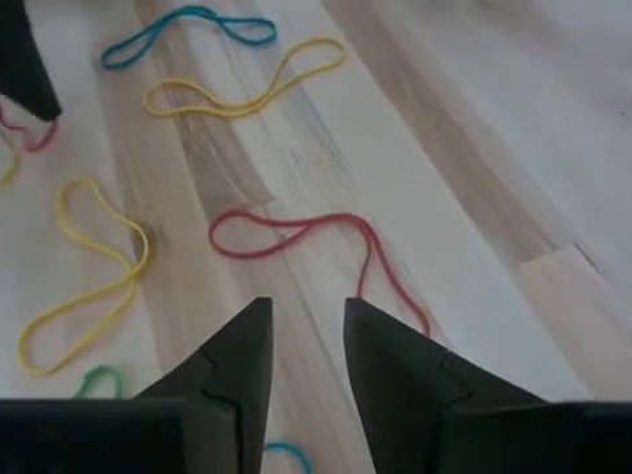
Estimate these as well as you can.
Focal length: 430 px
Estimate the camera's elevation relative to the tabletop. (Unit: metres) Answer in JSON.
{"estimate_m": 0.205}
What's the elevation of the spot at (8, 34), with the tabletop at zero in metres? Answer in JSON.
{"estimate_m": 0.078}
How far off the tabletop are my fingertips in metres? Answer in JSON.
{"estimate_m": 0.099}
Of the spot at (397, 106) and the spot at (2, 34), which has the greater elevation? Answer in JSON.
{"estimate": "spot at (2, 34)"}
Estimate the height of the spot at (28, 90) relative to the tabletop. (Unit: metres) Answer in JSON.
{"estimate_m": 0.054}
